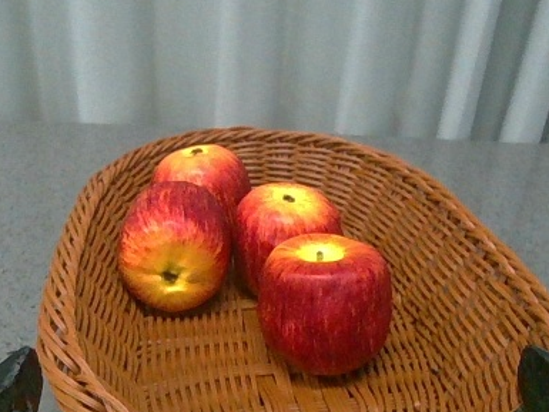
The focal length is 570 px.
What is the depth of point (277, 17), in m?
0.618
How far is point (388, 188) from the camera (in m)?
0.404
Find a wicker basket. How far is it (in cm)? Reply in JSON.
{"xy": [173, 398], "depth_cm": 27.6}
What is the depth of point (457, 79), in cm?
63.2
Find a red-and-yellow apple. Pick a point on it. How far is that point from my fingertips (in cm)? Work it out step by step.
Where the fingertips would meet: pixel (269, 356), depth ≈ 10.2 cm
Red-and-yellow apple: pixel (325, 300), depth ≈ 26.1 cm
Forward = object depth − fingertip depth = 26.1 − 10.2 = 15.9 cm
Right of the fingertips ≈ 4.0 cm
Down from the fingertips ≈ 0.8 cm
Distance = √(forward² + right² + down²) = √(15.9² + 4.0² + 0.8²) = 16.4 cm
